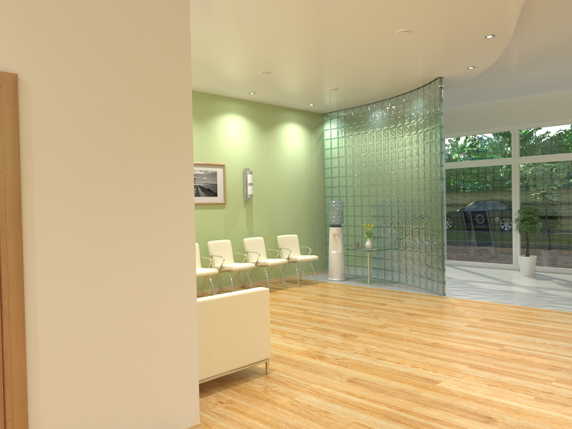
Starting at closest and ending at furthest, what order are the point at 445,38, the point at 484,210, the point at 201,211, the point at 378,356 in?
the point at 378,356
the point at 445,38
the point at 201,211
the point at 484,210

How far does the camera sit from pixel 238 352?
158 inches

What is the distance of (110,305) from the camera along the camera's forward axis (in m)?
2.78

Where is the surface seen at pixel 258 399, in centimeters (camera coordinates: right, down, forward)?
(-20, 138, 370)

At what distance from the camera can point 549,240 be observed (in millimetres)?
9868

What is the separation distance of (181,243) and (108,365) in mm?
821

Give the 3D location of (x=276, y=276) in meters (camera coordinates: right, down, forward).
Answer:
(-0.18, 1.18, 9.45)

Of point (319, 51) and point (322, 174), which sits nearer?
point (319, 51)

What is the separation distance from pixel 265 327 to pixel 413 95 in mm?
5660

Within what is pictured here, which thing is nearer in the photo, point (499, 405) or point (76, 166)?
point (76, 166)

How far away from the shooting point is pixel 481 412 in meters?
3.40

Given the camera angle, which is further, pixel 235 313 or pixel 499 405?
pixel 235 313

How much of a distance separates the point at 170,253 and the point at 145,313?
0.39m

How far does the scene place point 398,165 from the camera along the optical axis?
8.86m

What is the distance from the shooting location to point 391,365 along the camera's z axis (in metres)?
4.43

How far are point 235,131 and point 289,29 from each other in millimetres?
3531

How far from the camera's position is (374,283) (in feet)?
29.4

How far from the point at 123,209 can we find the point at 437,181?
5.88 meters

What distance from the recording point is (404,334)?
17.9 ft

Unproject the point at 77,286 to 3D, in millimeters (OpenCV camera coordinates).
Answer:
(-1115, 385, 2654)

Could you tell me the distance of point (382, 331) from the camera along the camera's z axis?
18.4ft

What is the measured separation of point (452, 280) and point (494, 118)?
3709 mm

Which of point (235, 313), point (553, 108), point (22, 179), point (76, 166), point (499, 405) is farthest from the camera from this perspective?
point (553, 108)
